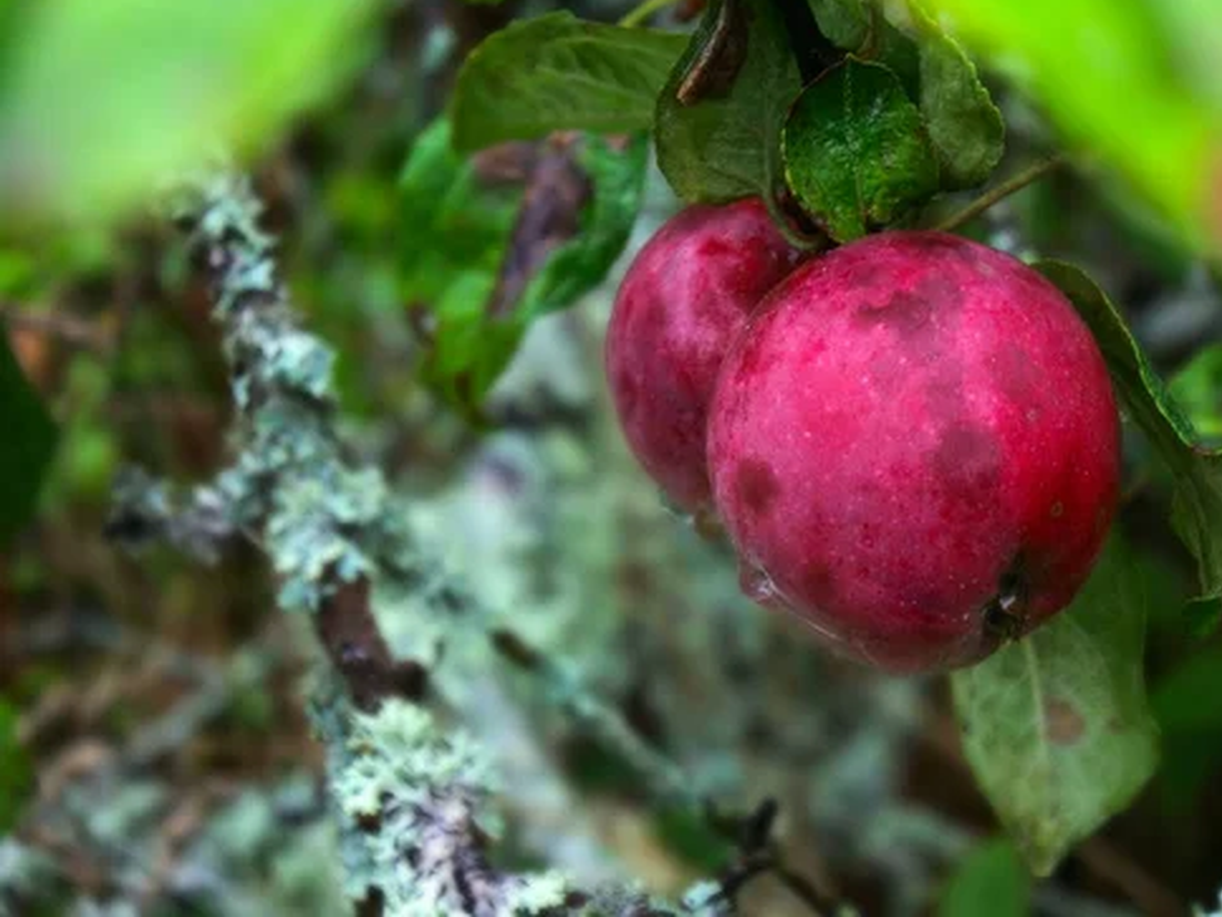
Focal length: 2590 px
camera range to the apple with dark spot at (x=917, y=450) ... 14.4 inches
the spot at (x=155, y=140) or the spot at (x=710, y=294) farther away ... the spot at (x=710, y=294)
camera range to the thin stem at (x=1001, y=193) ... 16.2 inches
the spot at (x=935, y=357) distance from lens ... 14.5 inches
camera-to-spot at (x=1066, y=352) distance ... 14.9 inches
